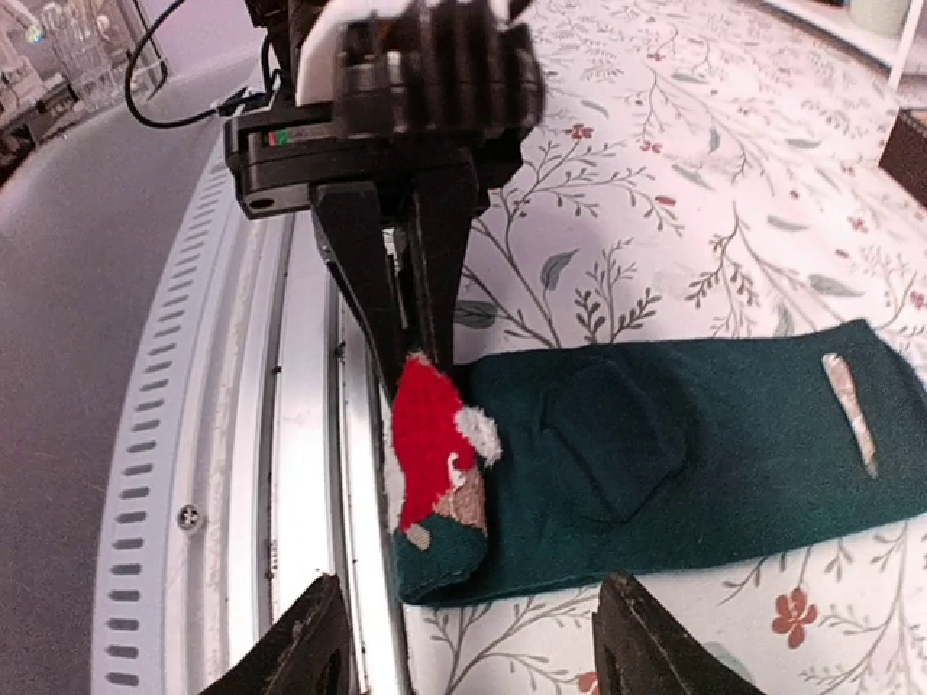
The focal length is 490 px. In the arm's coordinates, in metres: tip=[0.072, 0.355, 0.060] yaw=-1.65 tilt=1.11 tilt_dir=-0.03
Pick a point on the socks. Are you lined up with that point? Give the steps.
Socks: pixel (695, 435)
Where the gripper would land, going straight down: (490, 621)
Offset right in the picture ≈ 0.071 m
Offset up in the picture ≈ 0.050 m
Picture right, in the arm's axes = (cos(yaw), sin(yaw)) = (cos(-1.65), sin(-1.65)) = (-0.079, -0.997)
Picture up, in the arm's axes = (-sin(yaw), cos(yaw)) = (0.997, -0.079)
Move = offset right × picture right + offset up × picture up = 0.071 × (-0.079, -0.997) + 0.050 × (0.997, -0.079) = (0.044, -0.075) m
Target = tip + move = (0.072, 0.355) + (0.044, -0.075) = (0.116, 0.280) m
Distance to move = √(0.044² + (-0.075)²) = 0.087 m
Lined up (within 0.02 m)? 0.087 ≥ 0.02, so no
